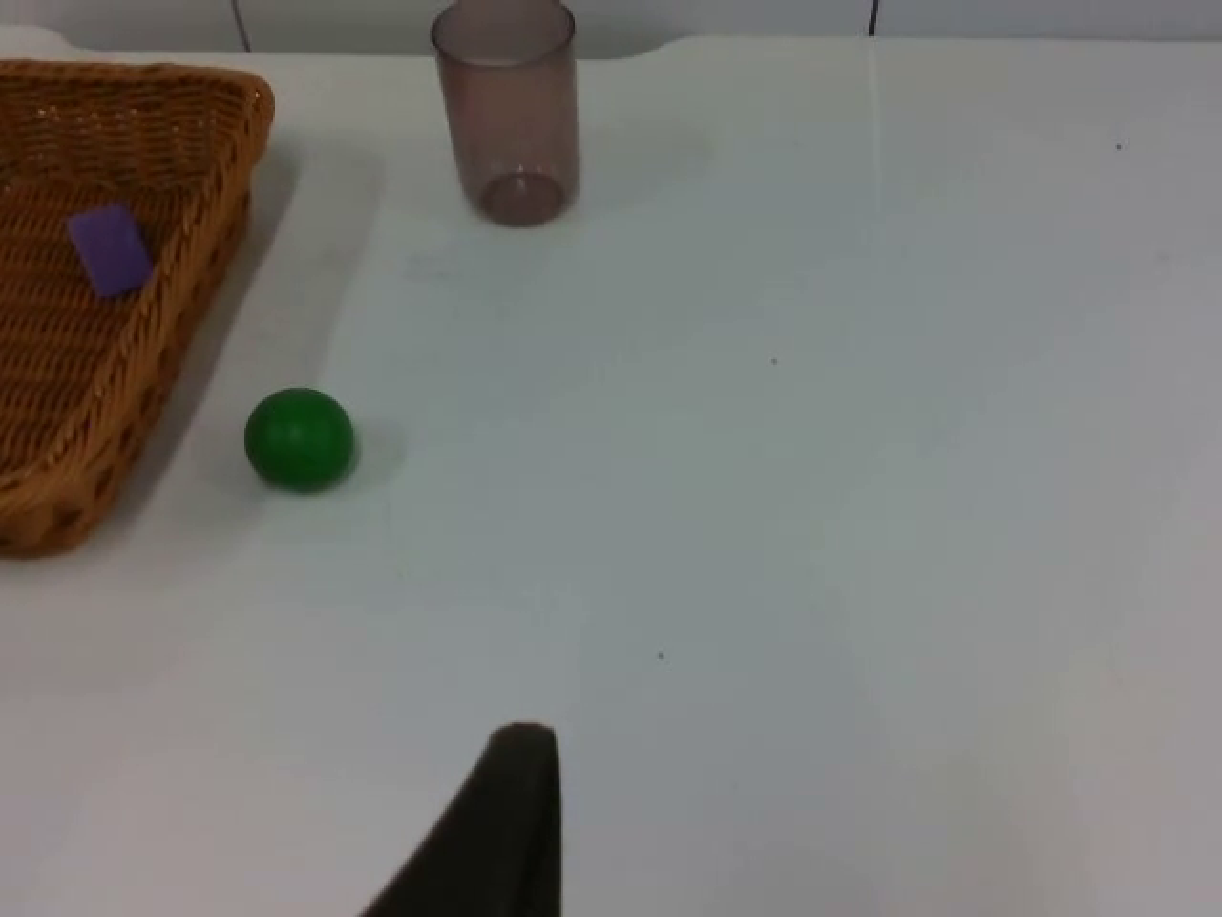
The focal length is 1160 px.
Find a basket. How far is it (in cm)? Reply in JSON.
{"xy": [163, 142], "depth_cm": 62.5}
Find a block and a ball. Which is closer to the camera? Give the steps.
Block: pixel (107, 243), depth: about 56.4 cm
Ball: pixel (298, 430), depth: about 48.3 cm
Comparison: 48.3 < 56.4
Closer: ball
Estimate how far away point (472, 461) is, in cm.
51.4
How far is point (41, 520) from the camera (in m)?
0.460
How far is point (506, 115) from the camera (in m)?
0.560
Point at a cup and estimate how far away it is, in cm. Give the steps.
Pixel: (506, 67)
Opposite edges: (446, 115), (576, 110)
Size in the image = sqrt((576 - 446)^2 + (115 - 110)^2) = 130 px
Actual size: about 6.4 cm
Distance from the camera = focal length * actual size / size in the image = 1160 * 6.4 / 130 = 57.1 cm
